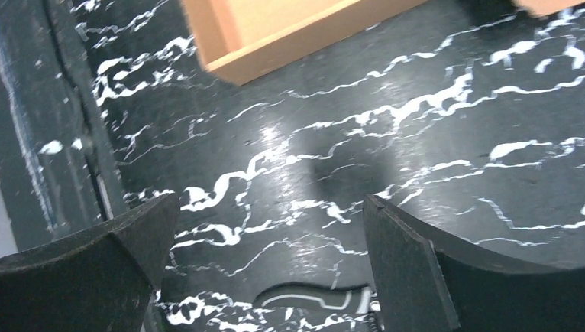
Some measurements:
(1) Tell me the distance from the viewpoint to the point at 114,242. (in inches) Leave out the unit.
Solution: 3.6
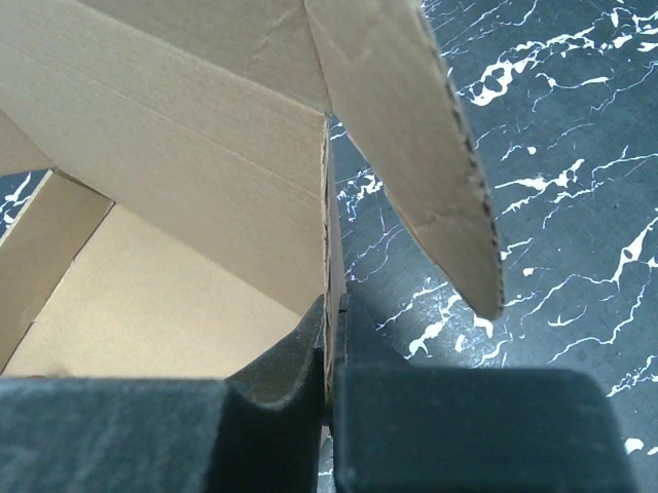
(2) Tell me the distance from the viewpoint to the point at 569,140. (in inches) Leave out the unit.
Solution: 12.2
